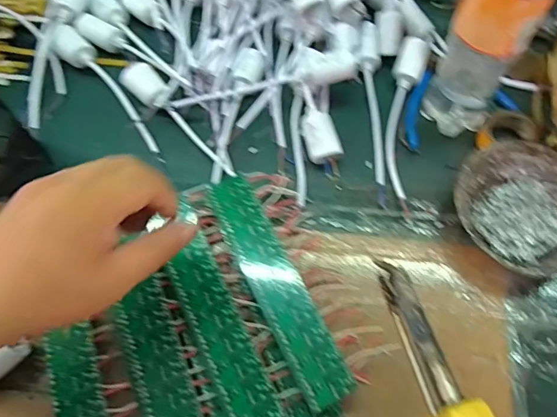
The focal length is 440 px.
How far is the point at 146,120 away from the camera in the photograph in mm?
455

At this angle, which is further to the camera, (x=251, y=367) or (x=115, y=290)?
(x=251, y=367)

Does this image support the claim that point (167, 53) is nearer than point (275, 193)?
No

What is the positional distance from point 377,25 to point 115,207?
0.352m

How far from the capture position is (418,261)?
0.387m

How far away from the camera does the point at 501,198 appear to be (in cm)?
40.1

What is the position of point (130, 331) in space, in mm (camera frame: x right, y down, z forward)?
(-110, 93, 353)

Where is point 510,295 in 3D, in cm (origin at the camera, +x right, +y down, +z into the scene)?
(20.4, 7.6, 37.0)

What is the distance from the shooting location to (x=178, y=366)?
34.1 centimetres

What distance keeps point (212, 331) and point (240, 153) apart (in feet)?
0.600

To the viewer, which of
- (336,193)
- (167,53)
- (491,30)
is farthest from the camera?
(167,53)

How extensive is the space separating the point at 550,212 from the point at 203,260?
32.0 centimetres

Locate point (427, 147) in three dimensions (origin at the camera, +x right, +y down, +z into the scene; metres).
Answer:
(0.155, -0.063, 0.440)

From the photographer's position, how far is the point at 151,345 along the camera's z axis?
0.348m

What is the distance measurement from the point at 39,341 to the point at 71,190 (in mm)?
177

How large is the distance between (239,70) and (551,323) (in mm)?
381

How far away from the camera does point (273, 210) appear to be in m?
0.392

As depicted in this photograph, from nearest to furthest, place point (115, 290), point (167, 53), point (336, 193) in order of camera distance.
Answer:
point (115, 290) → point (336, 193) → point (167, 53)

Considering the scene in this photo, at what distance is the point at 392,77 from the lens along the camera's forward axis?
0.466 metres

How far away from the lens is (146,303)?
0.362 metres

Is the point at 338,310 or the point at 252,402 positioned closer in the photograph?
the point at 252,402

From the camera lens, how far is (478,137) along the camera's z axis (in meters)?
0.436

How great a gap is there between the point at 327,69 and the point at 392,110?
0.084 m
